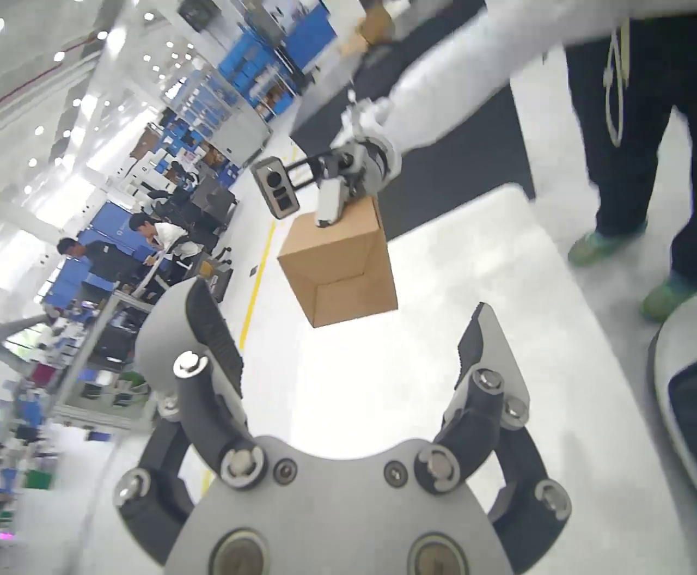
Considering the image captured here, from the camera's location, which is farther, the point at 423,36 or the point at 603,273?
the point at 603,273

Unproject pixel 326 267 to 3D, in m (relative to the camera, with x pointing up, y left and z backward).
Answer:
(0.018, 0.010, -0.201)

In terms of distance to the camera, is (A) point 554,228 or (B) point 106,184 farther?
(B) point 106,184

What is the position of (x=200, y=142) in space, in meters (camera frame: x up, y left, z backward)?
(3.133, 2.959, -5.370)

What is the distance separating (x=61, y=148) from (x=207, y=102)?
11.335ft

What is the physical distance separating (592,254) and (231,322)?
8.414 ft

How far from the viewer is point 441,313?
19.54 inches

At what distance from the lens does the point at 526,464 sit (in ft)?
0.23

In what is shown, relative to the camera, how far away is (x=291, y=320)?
189.2cm

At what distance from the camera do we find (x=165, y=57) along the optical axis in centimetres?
510.8

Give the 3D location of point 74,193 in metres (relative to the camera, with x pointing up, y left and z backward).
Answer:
(1.991, 5.471, -4.964)

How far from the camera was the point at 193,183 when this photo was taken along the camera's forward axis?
13.344ft

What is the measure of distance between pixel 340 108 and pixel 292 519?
43.09 inches

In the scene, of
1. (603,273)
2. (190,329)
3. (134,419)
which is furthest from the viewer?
(134,419)

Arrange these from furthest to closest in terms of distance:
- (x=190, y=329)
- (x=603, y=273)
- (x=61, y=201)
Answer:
(x=61, y=201), (x=603, y=273), (x=190, y=329)

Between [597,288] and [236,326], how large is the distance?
2.42 metres

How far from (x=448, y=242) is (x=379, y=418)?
0.39 meters

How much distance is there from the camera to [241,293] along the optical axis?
263.8 cm

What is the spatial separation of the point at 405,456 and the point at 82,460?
5.53 metres

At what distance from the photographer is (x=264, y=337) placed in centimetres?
201.1

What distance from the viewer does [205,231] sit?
385.9cm

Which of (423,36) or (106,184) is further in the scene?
(106,184)

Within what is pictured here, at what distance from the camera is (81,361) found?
212.4 cm
